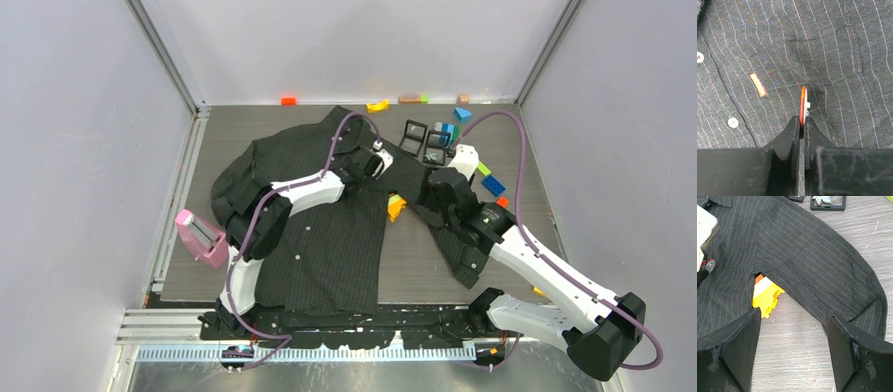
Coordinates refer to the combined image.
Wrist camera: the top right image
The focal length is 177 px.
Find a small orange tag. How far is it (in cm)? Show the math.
Location: (758, 84)
Edges: (752, 73), (763, 95)
Apparent size = √((763 - 752)² + (95 - 73)²) = 25 px
Physical size ≈ 2.5 cm
Depth = focal length × physical size / apparent size = 177 × 2.5 / 25 = 17.7 cm
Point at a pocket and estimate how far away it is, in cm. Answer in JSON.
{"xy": [831, 53], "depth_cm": 13.8}
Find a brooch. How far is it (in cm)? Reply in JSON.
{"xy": [803, 105], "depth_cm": 12.8}
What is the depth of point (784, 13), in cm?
15.0
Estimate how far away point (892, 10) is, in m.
0.113
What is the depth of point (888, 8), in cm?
11.4
